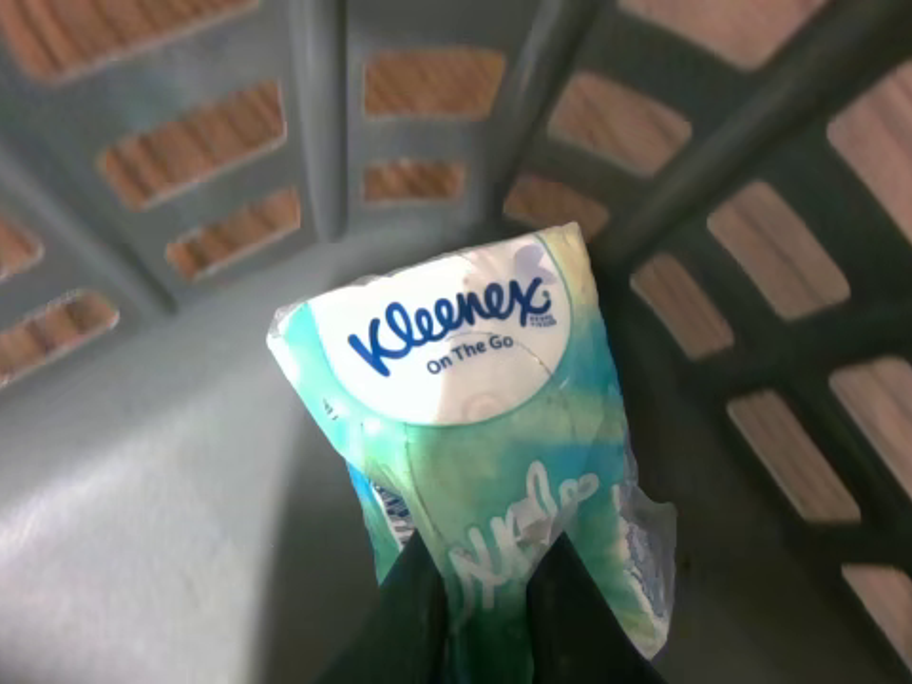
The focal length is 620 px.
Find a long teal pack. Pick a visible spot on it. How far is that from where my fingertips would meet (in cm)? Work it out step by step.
Where the fingertips would meet: pixel (469, 561), depth ≈ 9.5 cm
Long teal pack: pixel (443, 360), depth ≈ 8.2 cm
Forward = object depth − fingertip depth = 8.2 − 9.5 = -1.3 cm
Right of the fingertips ≈ -0.3 cm
Down from the fingertips ≈ -3.1 cm
Total distance = √(forward² + right² + down²) = √((-1.3)² + (-0.3)² + (-3.1)²) = 3.4 cm
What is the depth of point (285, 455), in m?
0.105
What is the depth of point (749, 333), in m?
0.100
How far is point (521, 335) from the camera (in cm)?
8.6
